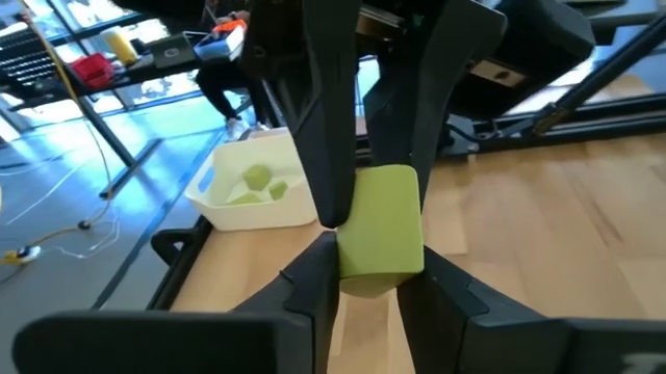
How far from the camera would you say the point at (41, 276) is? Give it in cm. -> Roughly 199.4 cm.
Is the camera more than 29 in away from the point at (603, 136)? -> No.
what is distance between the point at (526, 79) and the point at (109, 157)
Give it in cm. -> Roughly 366.6 cm.
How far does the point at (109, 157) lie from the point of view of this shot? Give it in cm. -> Roughly 309.3 cm.
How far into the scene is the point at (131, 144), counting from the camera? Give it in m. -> Roughly 3.112 m.
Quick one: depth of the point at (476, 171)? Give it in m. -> Roughly 0.534 m.
